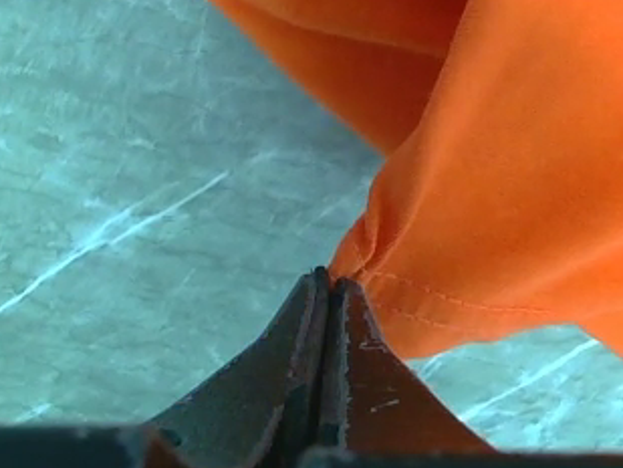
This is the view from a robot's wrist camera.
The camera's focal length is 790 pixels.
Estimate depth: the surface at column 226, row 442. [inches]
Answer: 3 inches
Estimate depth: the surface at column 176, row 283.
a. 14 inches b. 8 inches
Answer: b
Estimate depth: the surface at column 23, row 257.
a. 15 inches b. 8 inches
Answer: b
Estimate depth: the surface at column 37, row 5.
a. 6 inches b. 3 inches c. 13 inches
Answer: a
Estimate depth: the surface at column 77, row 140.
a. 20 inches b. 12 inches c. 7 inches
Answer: c
